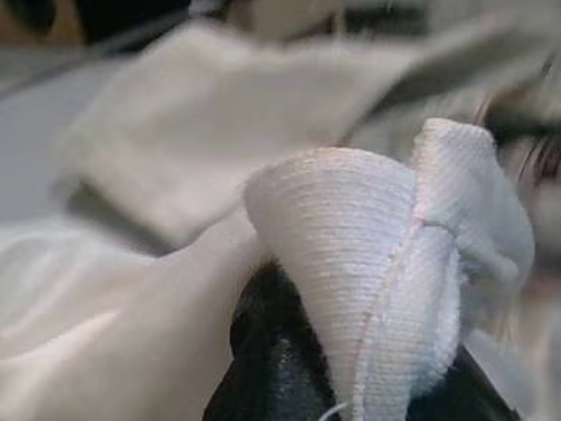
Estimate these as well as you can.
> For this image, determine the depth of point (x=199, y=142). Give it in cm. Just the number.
40.5
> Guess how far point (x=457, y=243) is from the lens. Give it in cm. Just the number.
7.1
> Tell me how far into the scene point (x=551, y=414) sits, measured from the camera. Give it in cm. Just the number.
24.2
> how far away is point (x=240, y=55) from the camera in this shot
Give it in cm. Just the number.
41.6
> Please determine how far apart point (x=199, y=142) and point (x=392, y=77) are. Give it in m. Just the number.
0.133
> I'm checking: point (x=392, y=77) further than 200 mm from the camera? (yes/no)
Yes
